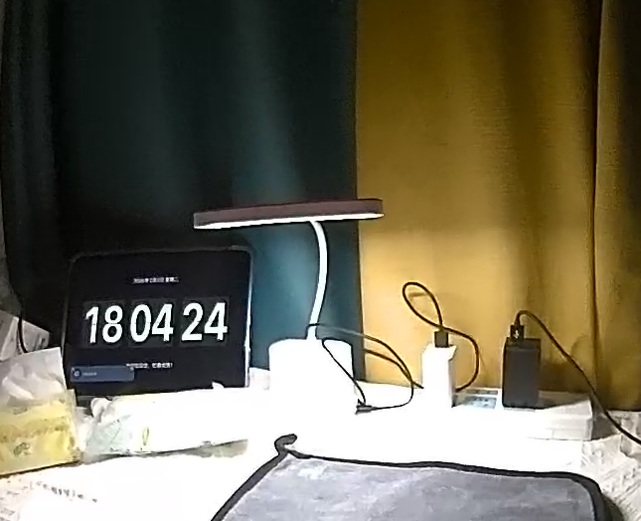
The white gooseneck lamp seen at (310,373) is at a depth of 66 centimetres.
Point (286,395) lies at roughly 67 centimetres from the camera.
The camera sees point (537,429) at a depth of 58 centimetres.
